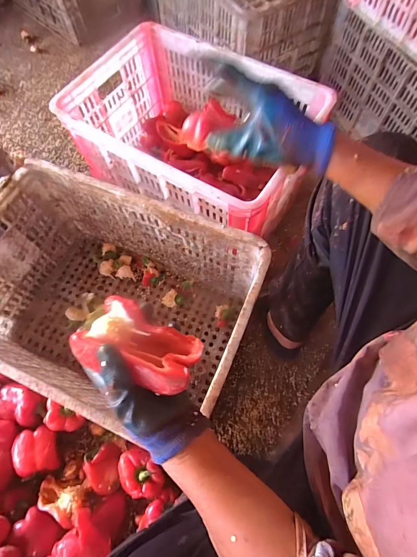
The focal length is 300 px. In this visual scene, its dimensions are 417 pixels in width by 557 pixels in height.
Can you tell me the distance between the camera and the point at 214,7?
787 millimetres

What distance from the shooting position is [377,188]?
1.081ft

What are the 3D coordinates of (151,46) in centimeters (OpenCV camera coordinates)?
(-14.5, -59.2, 76.6)

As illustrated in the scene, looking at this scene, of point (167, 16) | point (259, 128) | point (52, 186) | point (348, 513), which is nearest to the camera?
point (348, 513)

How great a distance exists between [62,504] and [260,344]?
0.497m

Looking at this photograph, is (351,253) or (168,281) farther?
(168,281)

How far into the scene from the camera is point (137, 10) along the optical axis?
1190mm

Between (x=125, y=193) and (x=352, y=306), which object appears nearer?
(x=352, y=306)

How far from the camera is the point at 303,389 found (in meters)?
0.671

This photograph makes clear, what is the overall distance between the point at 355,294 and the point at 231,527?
1.013ft

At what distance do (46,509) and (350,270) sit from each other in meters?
0.672

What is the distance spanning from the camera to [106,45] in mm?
1189

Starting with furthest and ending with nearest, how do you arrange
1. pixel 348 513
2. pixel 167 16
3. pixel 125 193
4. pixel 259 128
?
pixel 167 16
pixel 125 193
pixel 259 128
pixel 348 513

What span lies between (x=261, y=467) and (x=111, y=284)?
1.764 feet

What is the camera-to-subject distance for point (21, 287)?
692 millimetres

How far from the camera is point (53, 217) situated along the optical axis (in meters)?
0.706

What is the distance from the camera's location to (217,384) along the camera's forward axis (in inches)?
16.37

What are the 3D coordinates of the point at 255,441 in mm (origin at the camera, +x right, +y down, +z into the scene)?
(100, 345, 637)

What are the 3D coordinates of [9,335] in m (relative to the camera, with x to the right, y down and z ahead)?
(-0.463, 0.132, 0.696)

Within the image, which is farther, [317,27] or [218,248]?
[317,27]

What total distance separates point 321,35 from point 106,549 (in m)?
1.381

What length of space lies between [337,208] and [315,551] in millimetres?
394

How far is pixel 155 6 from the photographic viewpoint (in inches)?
48.52
